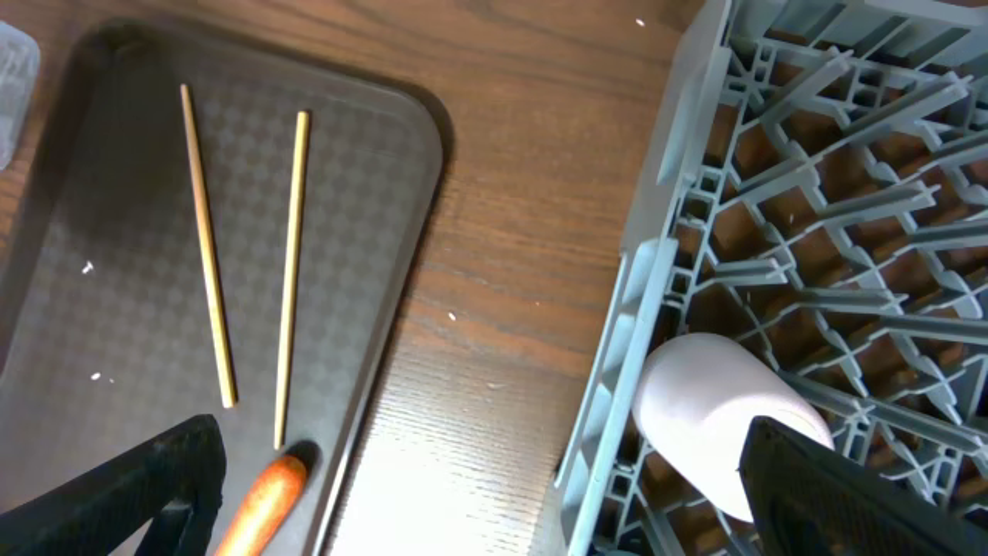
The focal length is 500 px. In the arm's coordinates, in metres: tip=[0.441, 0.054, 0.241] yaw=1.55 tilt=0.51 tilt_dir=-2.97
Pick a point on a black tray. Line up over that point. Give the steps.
Black tray: pixel (111, 322)
Going straight down, the gripper lands at: (530, 351)
Error right in the picture ≈ -0.315 m
Error up in the picture ≈ 0.016 m
Picture right, in the arm's axes = (cos(yaw), sin(yaw)) = (cos(1.55), sin(1.55)) = (0.021, 1.000)
Picture up, in the arm's axes = (-sin(yaw), cos(yaw)) = (-1.000, 0.021)
Move = error right · picture right + error up · picture up = -0.315 · (0.021, 1.000) + 0.016 · (-1.000, 0.021) = (-0.023, -0.315) m
Goal = tip + move = (0.441, 0.054) + (-0.023, -0.315) = (0.418, -0.261) m
Distance to move = √((-0.023)² + (-0.315)²) = 0.316 m
Lined up before the move (within 0.02 m)? 0.316 ≥ 0.02, so no
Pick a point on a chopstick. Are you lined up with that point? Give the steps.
Chopstick: pixel (218, 322)
Going straight down, the gripper lands at: (530, 351)
Error right in the picture ≈ -0.226 m
Error up in the picture ≈ 0.018 m
Picture right, in the arm's axes = (cos(yaw), sin(yaw)) = (cos(1.55), sin(1.55)) = (0.021, 1.000)
Picture up, in the arm's axes = (-sin(yaw), cos(yaw)) = (-1.000, 0.021)
Move = error right · picture right + error up · picture up = -0.226 · (0.021, 1.000) + 0.018 · (-1.000, 0.021) = (-0.023, -0.226) m
Goal = tip + move = (0.441, 0.054) + (-0.023, -0.226) = (0.418, -0.172) m
Distance to move = √((-0.023)² + (-0.226)²) = 0.227 m
Lined up (within 0.02 m)? 0.227 ≥ 0.02, so no
